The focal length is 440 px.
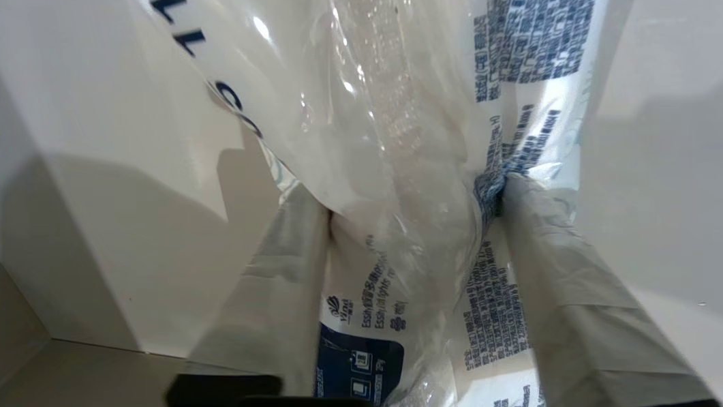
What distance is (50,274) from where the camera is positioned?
203 mm

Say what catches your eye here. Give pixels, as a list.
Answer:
- tissue pack (403, 165)

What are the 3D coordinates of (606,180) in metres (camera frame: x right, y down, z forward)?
(0.068, -0.006, 0.119)

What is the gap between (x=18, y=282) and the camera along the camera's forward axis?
21.2cm

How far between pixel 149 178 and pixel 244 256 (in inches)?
1.72

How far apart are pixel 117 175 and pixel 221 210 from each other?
0.129ft

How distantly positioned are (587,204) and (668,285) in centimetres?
3.8

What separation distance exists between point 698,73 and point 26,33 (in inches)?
7.26

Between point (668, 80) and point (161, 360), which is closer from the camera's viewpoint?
point (668, 80)

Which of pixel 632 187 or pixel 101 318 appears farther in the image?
pixel 101 318

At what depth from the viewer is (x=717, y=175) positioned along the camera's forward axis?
0.11m

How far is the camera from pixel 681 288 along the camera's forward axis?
13.1 centimetres

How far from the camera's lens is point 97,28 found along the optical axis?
131 millimetres

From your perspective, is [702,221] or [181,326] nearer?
[702,221]

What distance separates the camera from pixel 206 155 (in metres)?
0.15

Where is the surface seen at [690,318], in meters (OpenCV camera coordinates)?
(0.105, 0.037, 0.136)

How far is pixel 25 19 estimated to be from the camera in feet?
0.44

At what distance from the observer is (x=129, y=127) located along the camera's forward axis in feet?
0.49
